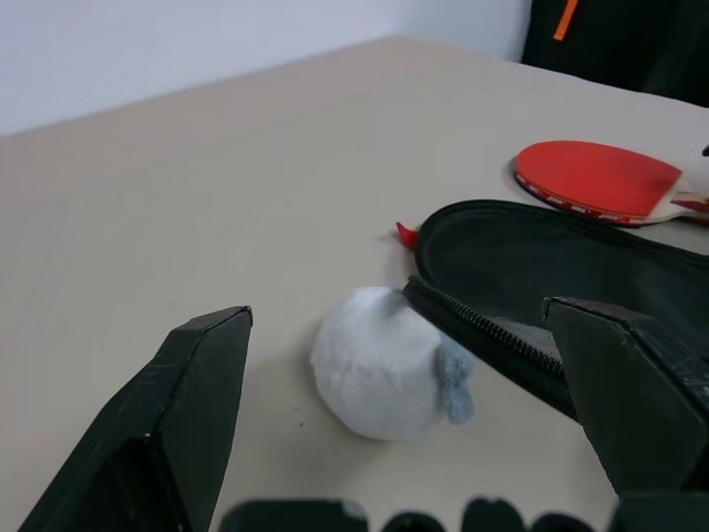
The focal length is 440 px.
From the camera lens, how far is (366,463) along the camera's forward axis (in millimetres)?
198

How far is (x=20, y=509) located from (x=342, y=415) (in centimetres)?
14.4

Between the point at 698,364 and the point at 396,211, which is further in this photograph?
the point at 396,211

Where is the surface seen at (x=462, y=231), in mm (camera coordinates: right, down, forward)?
(81, -29, 329)

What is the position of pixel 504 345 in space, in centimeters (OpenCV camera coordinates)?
(3.9, 2.0, 11.3)

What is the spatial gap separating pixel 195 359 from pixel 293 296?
21.3 centimetres

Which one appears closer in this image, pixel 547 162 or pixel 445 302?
pixel 445 302

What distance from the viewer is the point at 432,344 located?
169mm

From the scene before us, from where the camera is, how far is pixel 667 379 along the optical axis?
0.066 meters

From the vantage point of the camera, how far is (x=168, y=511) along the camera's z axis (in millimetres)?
63

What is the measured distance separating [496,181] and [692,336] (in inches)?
8.46

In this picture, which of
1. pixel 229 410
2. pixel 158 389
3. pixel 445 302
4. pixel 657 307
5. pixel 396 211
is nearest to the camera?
pixel 158 389

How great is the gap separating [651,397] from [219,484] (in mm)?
75

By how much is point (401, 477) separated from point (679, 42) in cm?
100.6

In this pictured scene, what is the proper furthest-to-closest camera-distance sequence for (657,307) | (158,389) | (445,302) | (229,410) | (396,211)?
(396,211) > (657,307) > (445,302) > (229,410) > (158,389)

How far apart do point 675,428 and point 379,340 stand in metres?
0.116

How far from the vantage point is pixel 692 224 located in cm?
35.9

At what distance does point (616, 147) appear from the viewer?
44.5cm

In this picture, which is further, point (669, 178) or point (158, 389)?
point (669, 178)

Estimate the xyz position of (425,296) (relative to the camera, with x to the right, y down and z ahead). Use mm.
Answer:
(24, 9, 145)

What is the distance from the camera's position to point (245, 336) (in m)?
0.102

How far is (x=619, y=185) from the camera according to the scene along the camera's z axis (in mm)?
385

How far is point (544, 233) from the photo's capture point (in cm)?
33.5
